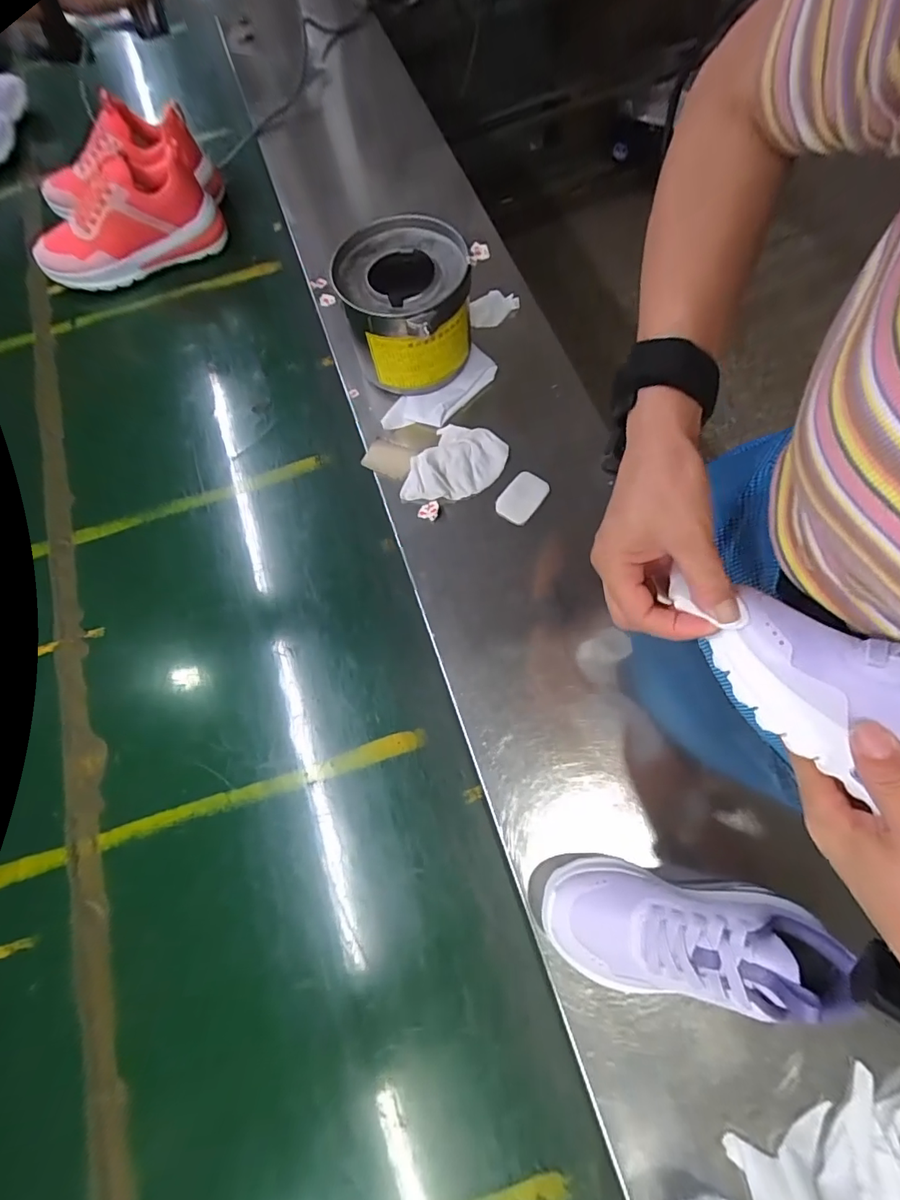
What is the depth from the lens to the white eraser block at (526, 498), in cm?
52.1
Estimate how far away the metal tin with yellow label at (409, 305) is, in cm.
54.4
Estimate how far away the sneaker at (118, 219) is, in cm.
65.7
